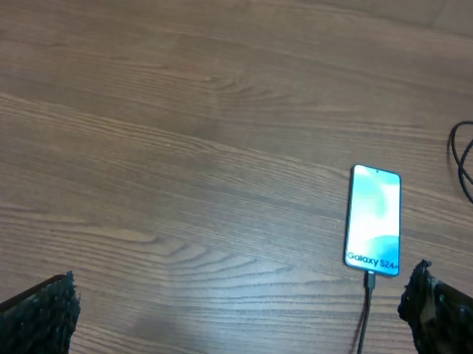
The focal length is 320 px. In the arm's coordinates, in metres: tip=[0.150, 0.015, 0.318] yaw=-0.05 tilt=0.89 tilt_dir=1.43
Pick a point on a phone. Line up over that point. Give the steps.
Phone: pixel (373, 222)
Going straight down, the gripper lands at: (196, 317)
Offset right in the picture ≈ 0.244 m
Offset up in the picture ≈ 0.128 m
Picture right, in the arm's axes = (cos(yaw), sin(yaw)) = (cos(-0.05), sin(-0.05)) = (0.999, -0.050)
Picture up, in the arm's axes = (-sin(yaw), cos(yaw)) = (0.050, 0.999)
Move = offset right · picture right + offset up · picture up = 0.244 · (0.999, -0.050) + 0.128 · (0.050, 0.999) = (0.250, 0.116) m
Target = tip + move = (0.150, 0.015) + (0.250, 0.116) = (0.400, 0.131) m
Distance to move = √(0.250² + 0.116²) = 0.276 m
Lined up to begin with (within 0.02 m)? 0.276 ≥ 0.02, so no
